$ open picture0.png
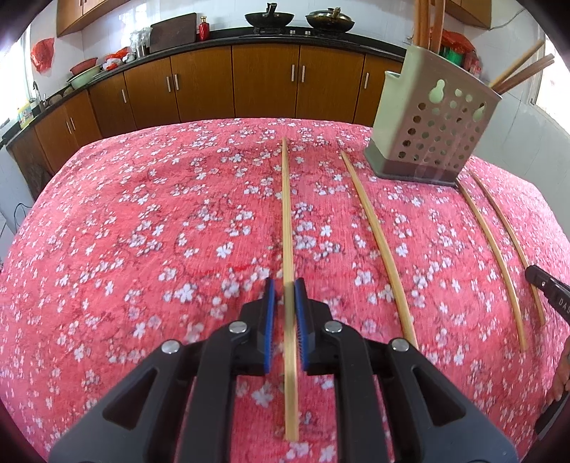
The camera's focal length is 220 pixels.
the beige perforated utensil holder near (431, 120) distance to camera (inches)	6
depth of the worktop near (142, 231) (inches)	6
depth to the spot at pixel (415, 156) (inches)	7
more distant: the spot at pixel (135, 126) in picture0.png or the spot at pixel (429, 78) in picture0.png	spot at pixel (135, 126) in picture0.png
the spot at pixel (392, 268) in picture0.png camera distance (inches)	5
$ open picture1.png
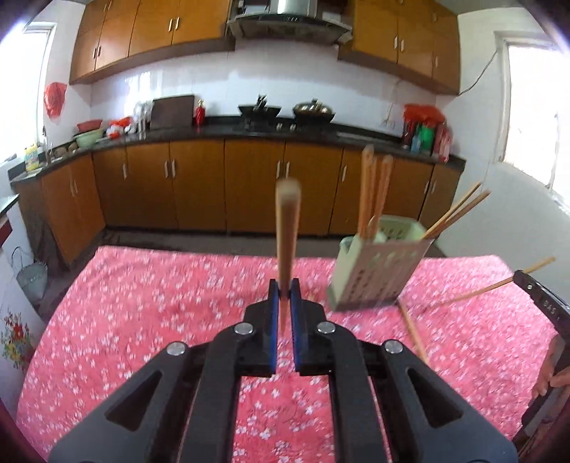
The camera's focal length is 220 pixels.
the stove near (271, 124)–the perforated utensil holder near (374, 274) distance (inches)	56
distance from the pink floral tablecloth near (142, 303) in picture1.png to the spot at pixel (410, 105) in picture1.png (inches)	90
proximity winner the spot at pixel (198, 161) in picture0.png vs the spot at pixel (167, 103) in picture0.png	spot at pixel (198, 161) in picture0.png
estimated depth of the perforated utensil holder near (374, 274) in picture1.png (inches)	11
